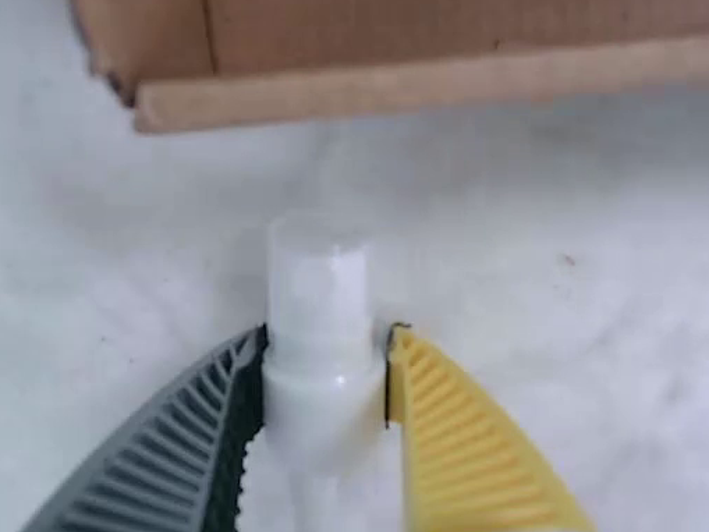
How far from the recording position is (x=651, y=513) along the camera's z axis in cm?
15.0

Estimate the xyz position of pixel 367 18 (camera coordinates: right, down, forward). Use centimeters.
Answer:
(0.2, -4.7, 11.8)

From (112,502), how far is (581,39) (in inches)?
4.47

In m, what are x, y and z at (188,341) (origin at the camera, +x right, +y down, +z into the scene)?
(-0.035, 0.016, 0.132)

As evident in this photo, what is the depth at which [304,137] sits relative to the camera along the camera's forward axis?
0.409 feet

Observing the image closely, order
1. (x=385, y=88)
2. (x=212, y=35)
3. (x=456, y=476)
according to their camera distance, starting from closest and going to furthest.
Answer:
(x=385, y=88) < (x=456, y=476) < (x=212, y=35)

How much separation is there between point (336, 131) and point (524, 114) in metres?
0.038

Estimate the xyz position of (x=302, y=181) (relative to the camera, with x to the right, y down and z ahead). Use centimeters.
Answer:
(-1.0, -1.7, 12.7)

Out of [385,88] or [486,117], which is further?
[486,117]

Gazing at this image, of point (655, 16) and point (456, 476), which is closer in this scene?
point (456, 476)

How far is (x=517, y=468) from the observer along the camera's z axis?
0.094 metres

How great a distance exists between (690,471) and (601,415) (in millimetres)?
26

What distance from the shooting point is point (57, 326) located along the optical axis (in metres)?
0.129

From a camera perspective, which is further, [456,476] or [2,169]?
[2,169]

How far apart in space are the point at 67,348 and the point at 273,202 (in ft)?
0.174

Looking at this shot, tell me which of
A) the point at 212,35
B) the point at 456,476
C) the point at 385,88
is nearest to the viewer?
the point at 385,88

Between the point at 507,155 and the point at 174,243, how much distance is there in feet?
0.230

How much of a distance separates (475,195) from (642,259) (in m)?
0.039

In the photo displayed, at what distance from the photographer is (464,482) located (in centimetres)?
9.2

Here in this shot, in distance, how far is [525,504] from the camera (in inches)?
3.46

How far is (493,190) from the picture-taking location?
0.130 metres

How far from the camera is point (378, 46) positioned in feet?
0.392

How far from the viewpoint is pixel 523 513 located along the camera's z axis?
87 mm
